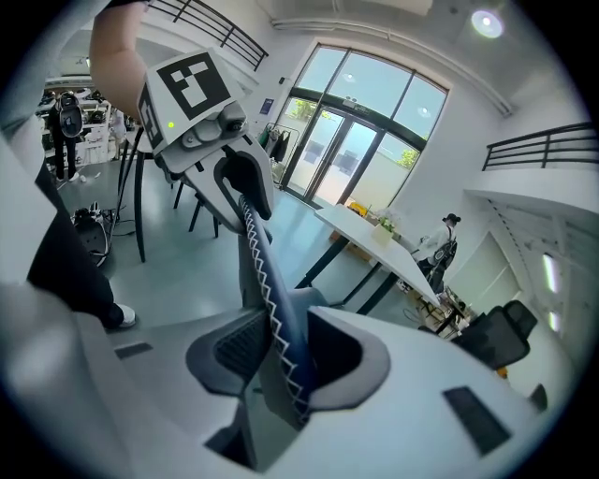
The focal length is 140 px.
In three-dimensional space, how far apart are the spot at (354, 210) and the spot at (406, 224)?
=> 1226 millimetres
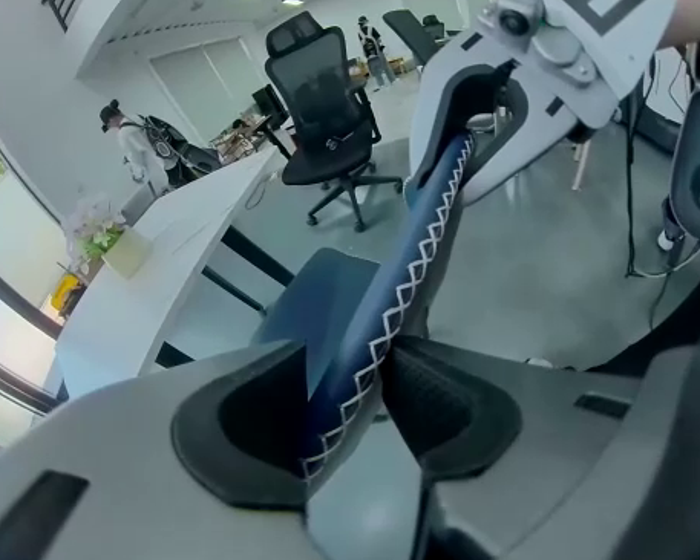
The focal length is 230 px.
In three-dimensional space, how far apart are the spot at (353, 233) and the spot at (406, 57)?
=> 5007 millimetres
